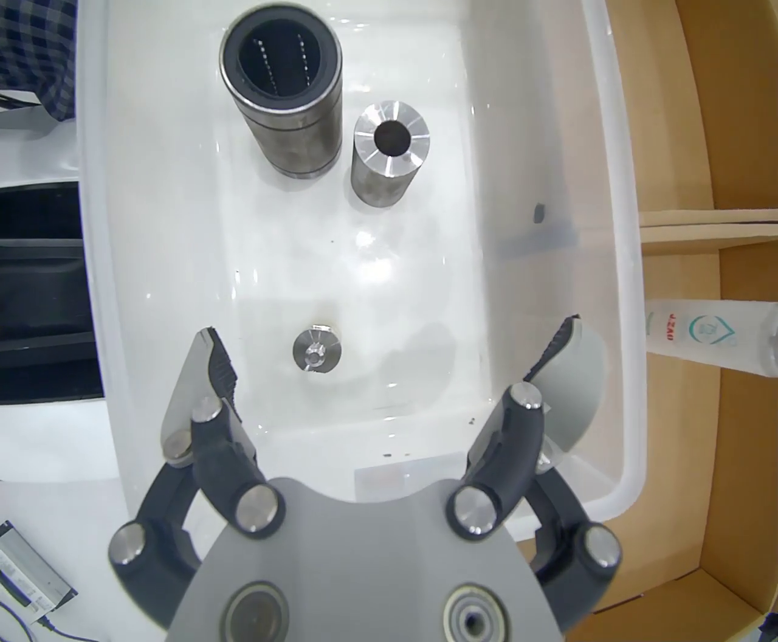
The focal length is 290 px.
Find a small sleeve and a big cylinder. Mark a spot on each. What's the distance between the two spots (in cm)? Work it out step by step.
Small sleeve: pixel (389, 158), depth ≈ 14.1 cm
Big cylinder: pixel (292, 117), depth ≈ 12.2 cm
Difference across the image ≈ 4.3 cm
Depth difference = 14.1 − 12.2 = 1.9 cm
Total distance = √(difference across the image² + depth difference²) = √(4.3² + 1.9²) = 4.7 cm
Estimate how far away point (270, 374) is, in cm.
18.9
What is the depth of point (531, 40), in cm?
13.1
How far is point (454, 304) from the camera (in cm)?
20.0
